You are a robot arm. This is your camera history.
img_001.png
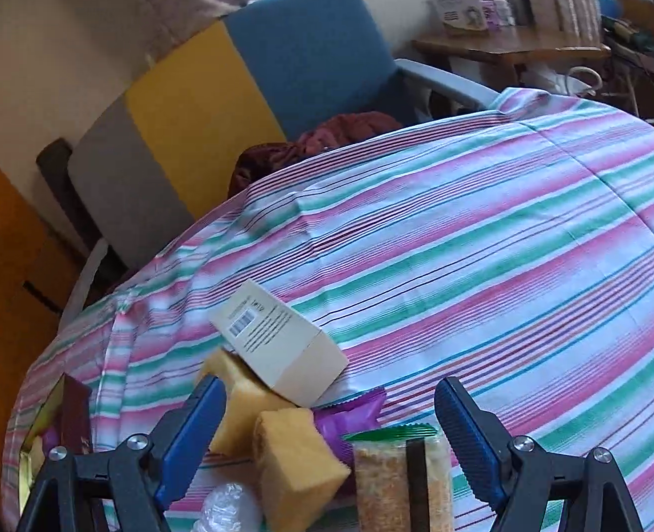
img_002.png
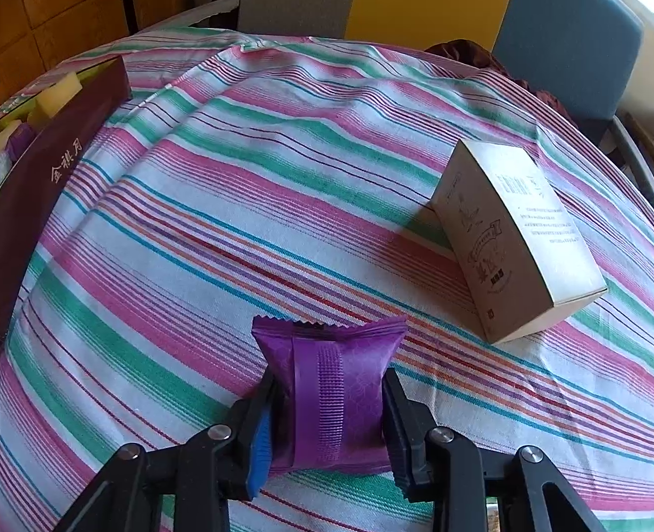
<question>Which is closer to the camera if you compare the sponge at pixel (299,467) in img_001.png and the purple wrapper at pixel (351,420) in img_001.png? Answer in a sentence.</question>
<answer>The sponge is nearer.</answer>
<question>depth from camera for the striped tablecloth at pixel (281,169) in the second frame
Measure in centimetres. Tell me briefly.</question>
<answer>Depth: 18.1 cm.</answer>
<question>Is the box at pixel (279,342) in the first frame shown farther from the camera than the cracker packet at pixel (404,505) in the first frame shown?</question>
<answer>yep</answer>
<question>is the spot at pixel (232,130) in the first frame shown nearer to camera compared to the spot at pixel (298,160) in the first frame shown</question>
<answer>nope</answer>
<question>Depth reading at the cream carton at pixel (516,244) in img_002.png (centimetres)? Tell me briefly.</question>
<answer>Roughly 11.3 cm from the viewpoint.</answer>
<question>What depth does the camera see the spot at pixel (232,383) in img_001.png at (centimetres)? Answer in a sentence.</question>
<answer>Its depth is about 18.7 cm.</answer>
